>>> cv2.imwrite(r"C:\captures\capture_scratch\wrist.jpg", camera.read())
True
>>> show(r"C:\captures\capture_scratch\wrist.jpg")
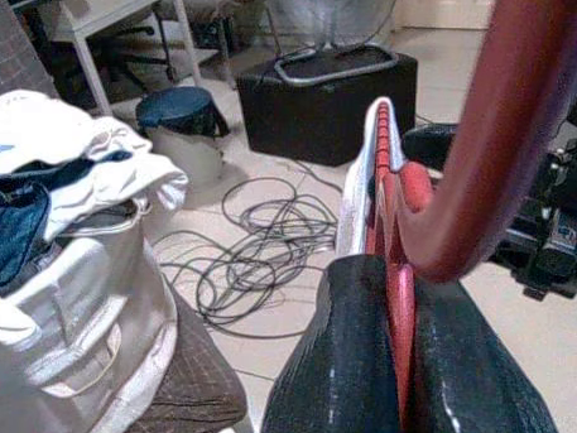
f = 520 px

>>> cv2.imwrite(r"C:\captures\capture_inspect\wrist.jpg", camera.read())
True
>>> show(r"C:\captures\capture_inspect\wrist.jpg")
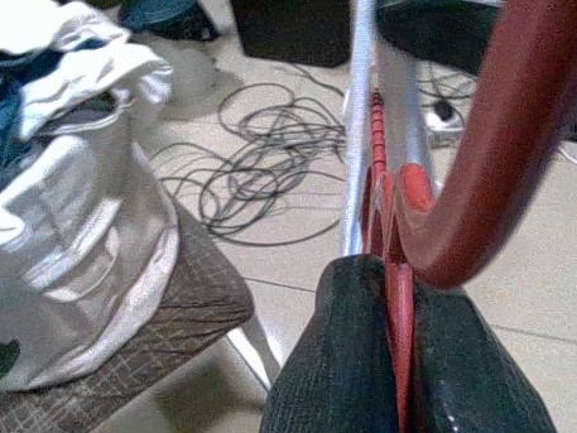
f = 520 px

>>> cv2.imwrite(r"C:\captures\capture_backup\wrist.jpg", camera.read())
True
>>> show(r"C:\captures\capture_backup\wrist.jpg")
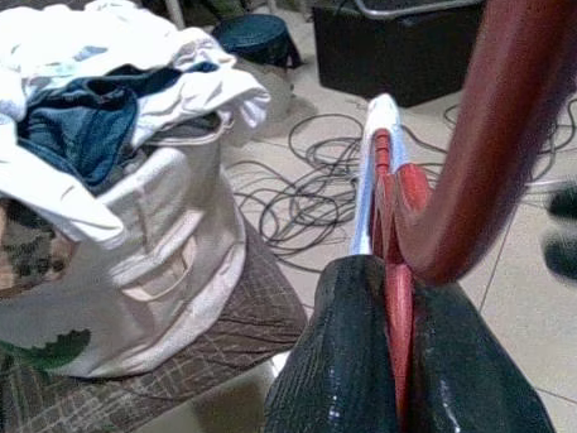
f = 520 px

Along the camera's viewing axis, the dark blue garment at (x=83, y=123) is 49 cm out.
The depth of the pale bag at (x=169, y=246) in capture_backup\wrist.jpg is 59 cm.
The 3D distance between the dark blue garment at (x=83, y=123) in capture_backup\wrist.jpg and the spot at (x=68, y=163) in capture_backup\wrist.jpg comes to 4 cm.
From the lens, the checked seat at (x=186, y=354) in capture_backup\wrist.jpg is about 67 cm away.
